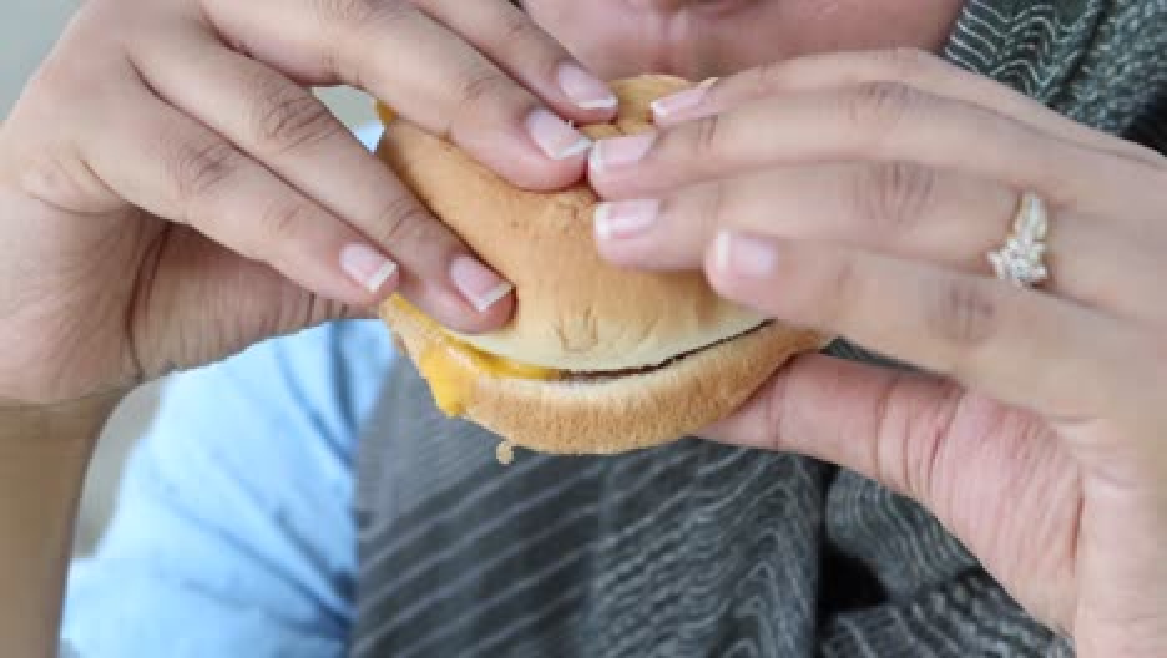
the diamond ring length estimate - 0.018 meters
